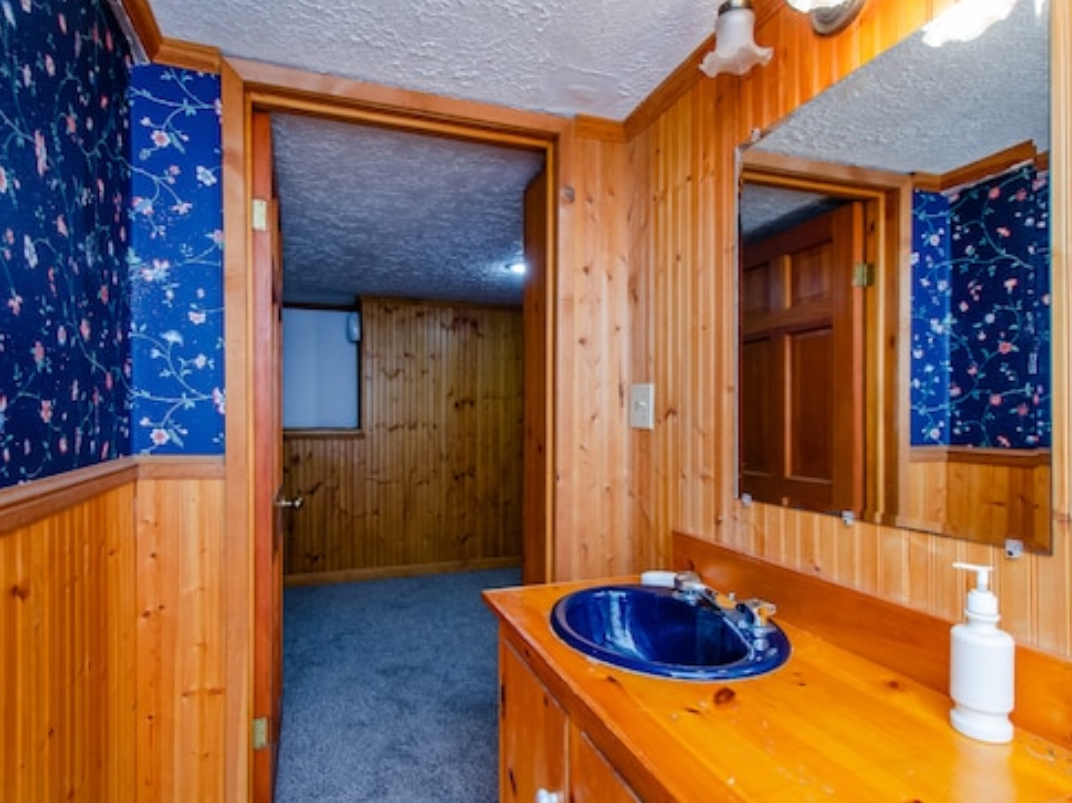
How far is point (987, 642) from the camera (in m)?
0.78
